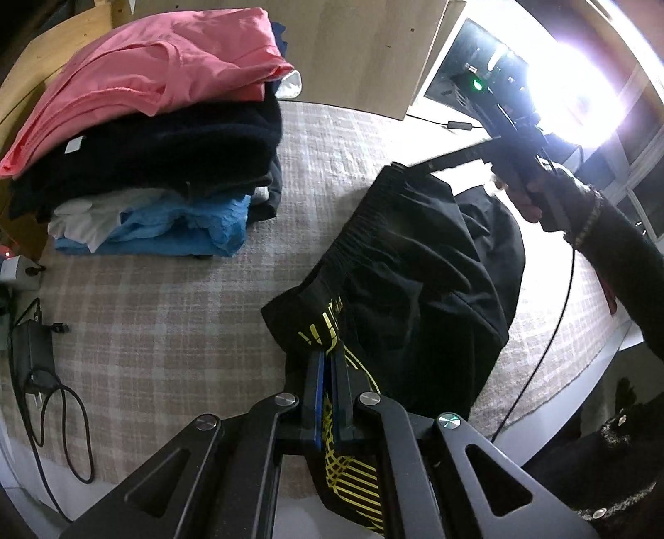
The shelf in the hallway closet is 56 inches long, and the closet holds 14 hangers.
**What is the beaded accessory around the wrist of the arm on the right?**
Bracelet

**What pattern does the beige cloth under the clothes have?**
A checked pattern

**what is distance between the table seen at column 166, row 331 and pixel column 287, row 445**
~173 mm

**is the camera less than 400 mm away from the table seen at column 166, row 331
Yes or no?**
Yes

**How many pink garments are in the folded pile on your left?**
One pink garment

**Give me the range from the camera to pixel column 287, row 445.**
~63 mm

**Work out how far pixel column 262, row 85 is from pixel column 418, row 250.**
~172 mm

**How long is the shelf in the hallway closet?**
The hallway closet shelf is 56 inches long.

